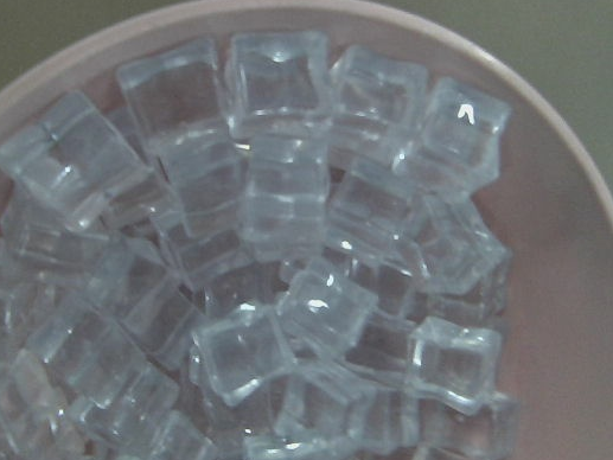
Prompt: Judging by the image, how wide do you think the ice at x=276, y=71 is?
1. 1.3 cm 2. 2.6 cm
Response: 2

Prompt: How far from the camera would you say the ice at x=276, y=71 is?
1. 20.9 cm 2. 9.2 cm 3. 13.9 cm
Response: 3

